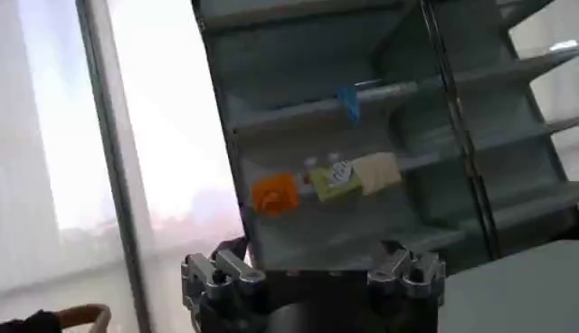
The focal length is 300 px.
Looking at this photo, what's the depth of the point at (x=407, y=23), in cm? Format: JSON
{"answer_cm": 136.9}
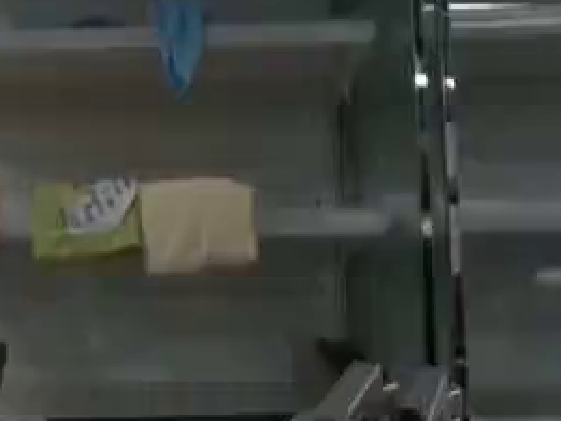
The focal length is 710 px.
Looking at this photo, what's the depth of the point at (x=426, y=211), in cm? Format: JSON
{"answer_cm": 114.8}
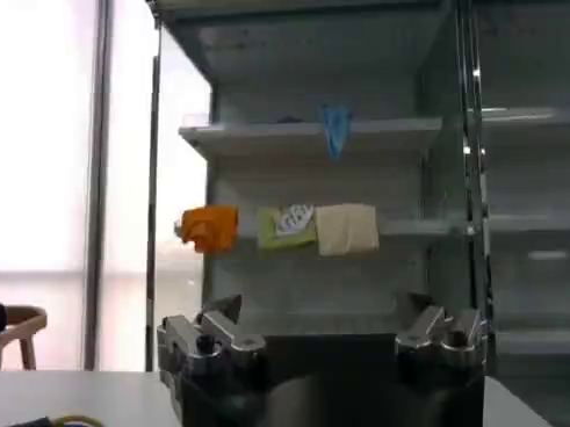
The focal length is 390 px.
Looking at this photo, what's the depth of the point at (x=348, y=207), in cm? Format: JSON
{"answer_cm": 121.9}
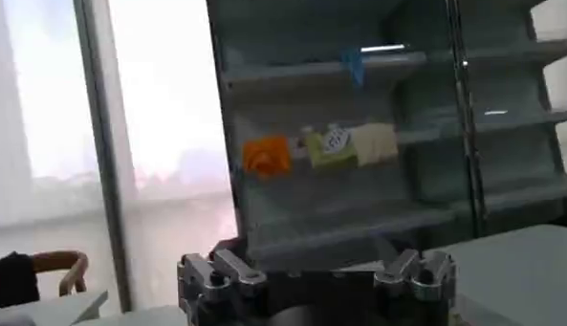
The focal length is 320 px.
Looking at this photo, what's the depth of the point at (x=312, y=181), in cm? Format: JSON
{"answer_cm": 164.5}
